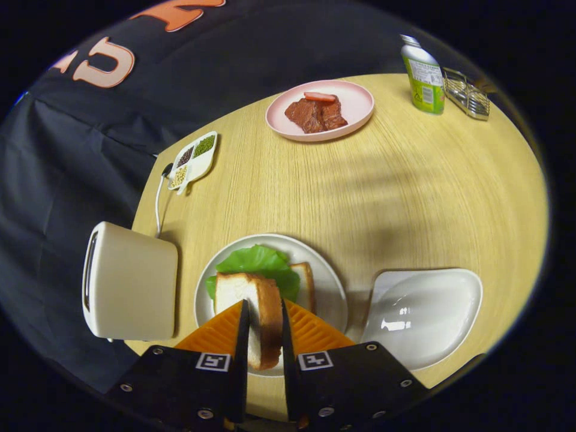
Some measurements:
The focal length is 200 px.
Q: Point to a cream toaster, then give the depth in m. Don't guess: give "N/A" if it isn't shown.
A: [129, 288], 0.203 meters
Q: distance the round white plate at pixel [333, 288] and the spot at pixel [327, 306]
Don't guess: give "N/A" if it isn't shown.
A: roughly 0.024 meters
